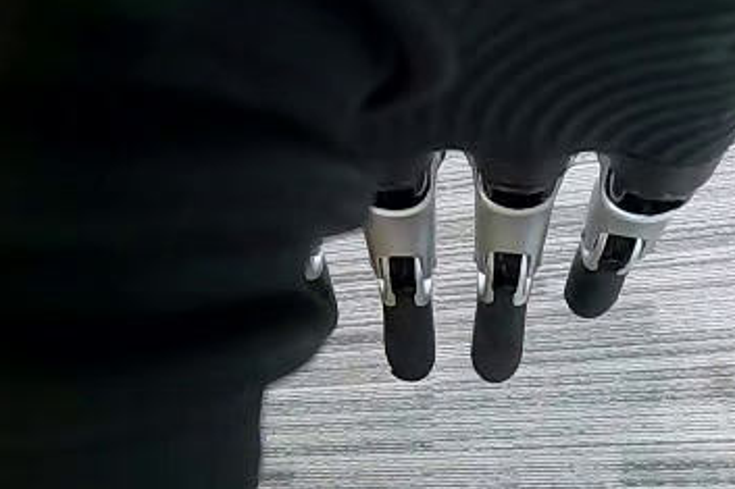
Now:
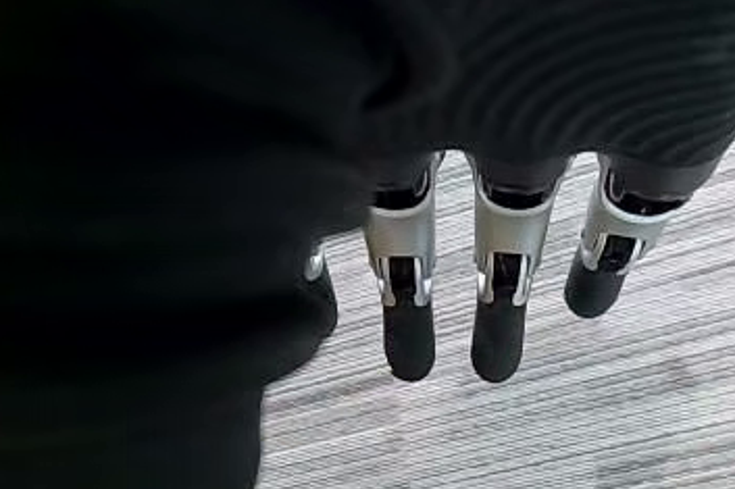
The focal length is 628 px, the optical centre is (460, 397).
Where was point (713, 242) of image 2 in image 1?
out of view
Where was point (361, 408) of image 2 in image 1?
hidden
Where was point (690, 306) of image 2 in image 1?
out of view
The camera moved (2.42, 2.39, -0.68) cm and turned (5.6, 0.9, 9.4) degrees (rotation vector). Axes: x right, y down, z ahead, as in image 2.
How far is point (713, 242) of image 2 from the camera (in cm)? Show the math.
Match in image 1: out of view, so can't triangulate
Depth ~ 56.0 cm
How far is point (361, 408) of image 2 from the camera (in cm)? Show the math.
Match in image 1: hidden, so can't triangulate
Depth ~ 61.1 cm
